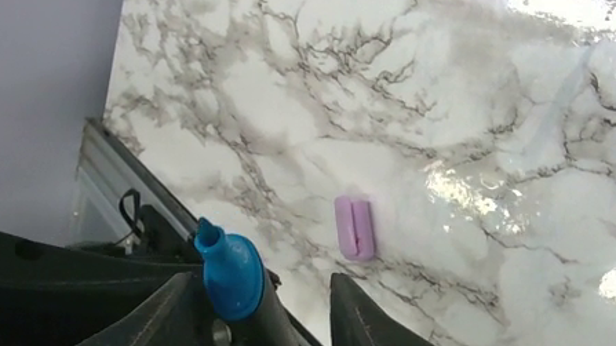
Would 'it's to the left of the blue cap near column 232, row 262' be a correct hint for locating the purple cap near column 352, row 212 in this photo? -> no
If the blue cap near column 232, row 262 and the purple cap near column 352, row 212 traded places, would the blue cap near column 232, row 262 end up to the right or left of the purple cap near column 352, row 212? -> right
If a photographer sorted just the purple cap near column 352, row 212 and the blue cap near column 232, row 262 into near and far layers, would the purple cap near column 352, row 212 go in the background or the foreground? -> the background
